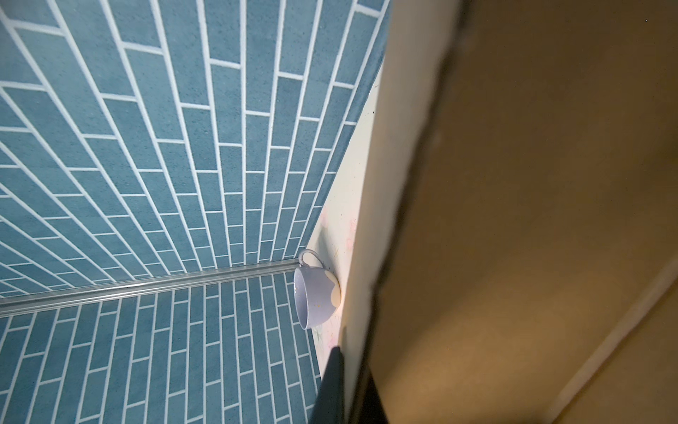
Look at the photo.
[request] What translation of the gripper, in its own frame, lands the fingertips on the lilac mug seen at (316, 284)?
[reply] Left: 5.3 centimeters, down: 22.5 centimeters and forward: 29.8 centimeters.
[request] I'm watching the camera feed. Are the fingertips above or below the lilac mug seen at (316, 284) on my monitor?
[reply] Below.
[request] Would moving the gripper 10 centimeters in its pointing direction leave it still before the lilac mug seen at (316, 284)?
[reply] Yes.
